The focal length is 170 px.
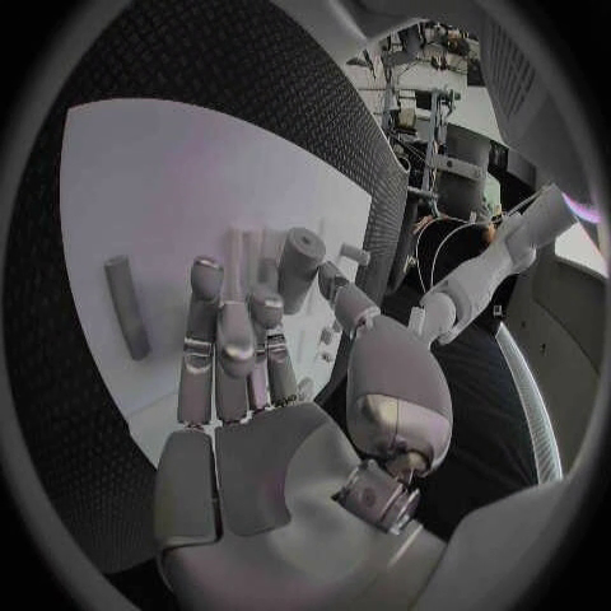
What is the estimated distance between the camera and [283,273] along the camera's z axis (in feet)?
0.47

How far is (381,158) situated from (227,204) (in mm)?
329

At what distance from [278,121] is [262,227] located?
0.246 ft

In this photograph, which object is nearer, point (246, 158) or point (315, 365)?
point (246, 158)

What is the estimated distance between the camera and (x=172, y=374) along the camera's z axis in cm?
11.0

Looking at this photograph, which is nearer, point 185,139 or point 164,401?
point 185,139

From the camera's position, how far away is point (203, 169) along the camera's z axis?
8.5 cm

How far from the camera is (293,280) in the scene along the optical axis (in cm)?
14.4

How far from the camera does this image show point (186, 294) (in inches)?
4.10

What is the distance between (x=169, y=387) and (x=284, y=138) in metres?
0.19

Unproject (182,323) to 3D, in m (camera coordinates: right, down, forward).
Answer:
(-0.087, 0.012, 0.108)

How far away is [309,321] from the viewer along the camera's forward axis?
25.0 cm

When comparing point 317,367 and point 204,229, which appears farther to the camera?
point 317,367

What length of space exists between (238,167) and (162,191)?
5.4 cm

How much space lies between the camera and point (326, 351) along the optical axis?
345mm

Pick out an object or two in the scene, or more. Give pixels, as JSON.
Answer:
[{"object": "board", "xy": [153, 191]}]

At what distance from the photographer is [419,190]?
89.8cm

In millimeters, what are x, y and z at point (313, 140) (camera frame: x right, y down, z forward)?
(13, -134, 143)
